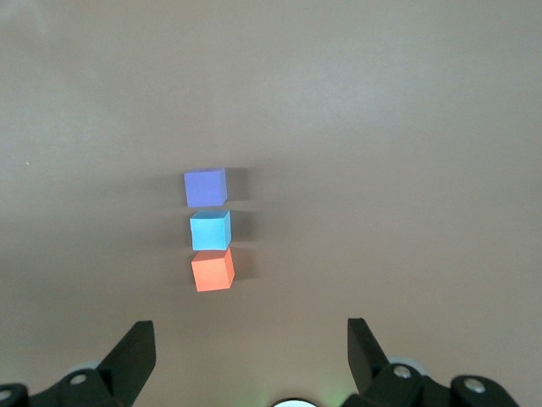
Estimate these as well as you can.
pointing at the blue block at pixel (206, 184): required horizontal and vertical move
Measure in inches. -> Left by 3.8 inches, up by 1.9 inches.
How far am I from the orange block at pixel (213, 270), measured at the fingertips in inches? -> Roughly 17.7 inches.
how far do I still have to push forward to be even with the blue block at pixel (206, 184)
Measure in inches. -> Roughly 15.6 inches.
